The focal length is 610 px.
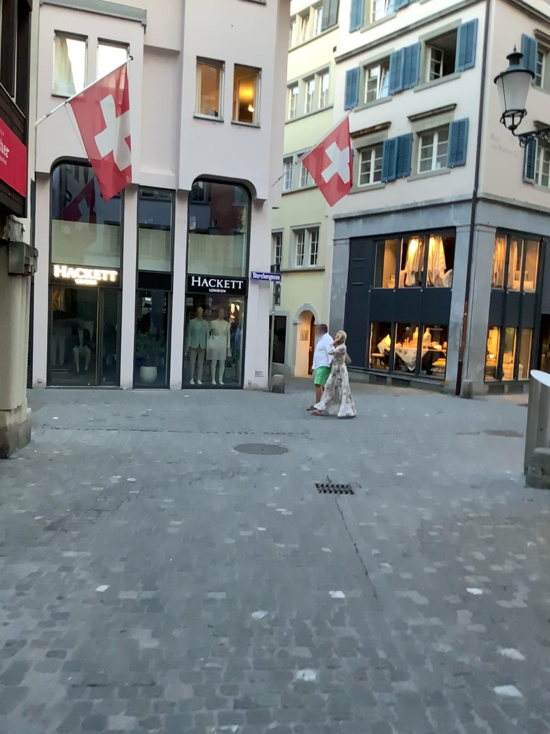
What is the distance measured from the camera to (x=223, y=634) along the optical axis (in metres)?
2.89

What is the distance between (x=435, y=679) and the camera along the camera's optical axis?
2605 millimetres

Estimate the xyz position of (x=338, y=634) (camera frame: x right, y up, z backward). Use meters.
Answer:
(0.31, -1.34, -2.98)

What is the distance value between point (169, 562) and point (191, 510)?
1150mm

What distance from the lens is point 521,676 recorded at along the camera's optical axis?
105 inches

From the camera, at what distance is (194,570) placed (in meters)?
3.70

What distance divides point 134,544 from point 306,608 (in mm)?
1392

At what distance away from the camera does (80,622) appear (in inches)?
115

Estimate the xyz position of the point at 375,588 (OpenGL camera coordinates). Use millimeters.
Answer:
(602, -1358, -3611)

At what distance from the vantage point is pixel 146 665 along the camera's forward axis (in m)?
2.57

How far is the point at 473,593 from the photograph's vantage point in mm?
3588

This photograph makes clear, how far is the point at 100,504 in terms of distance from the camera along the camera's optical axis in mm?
4992

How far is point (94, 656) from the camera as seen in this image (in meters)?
2.61

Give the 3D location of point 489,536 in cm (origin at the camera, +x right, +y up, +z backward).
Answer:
(167, -137, -470)
